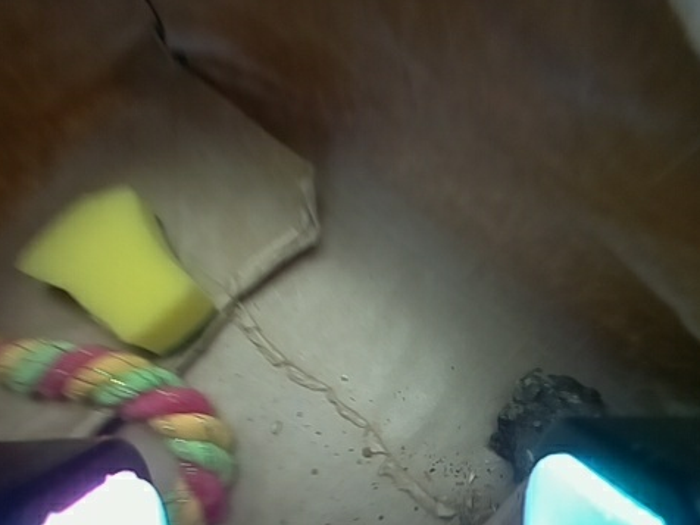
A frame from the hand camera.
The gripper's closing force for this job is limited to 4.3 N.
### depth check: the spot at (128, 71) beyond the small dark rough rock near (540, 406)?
yep

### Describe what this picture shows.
A yellow sponge, a colourful twisted rope and a dark rough lump lie on a worn, pale surface with brown areas, with parts of a gripper at the bottom edge.

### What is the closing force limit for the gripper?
4.3 N

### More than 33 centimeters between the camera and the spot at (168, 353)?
nope

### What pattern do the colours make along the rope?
Twisted multicoloured stripes

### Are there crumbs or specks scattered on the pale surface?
Yes, there are

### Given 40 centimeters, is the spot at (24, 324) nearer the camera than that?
yep

